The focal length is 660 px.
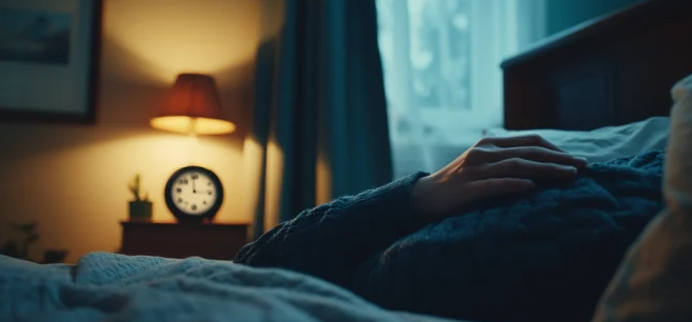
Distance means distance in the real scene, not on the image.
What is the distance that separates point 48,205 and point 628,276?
7.96 feet

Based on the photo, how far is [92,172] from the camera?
2471 millimetres

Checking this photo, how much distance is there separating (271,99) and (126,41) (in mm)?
619

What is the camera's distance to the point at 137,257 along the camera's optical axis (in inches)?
32.5

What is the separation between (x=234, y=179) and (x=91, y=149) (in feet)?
1.79

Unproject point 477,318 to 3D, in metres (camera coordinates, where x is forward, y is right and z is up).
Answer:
(0.52, 0.10, -0.12)

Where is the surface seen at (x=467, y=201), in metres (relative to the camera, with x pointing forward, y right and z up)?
(0.65, 0.12, -0.04)

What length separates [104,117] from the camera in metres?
2.50

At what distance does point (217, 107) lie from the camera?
2318mm

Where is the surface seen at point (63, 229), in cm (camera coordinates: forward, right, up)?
(245, -106, -26)

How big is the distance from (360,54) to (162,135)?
2.68 ft

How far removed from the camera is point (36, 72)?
2.47 m

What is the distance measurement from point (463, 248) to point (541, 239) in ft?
0.21

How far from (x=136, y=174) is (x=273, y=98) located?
60 centimetres

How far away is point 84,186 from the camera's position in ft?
8.09

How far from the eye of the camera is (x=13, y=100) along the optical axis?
2.44 metres

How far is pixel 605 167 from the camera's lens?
23.5 inches

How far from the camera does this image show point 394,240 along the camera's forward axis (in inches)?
28.4
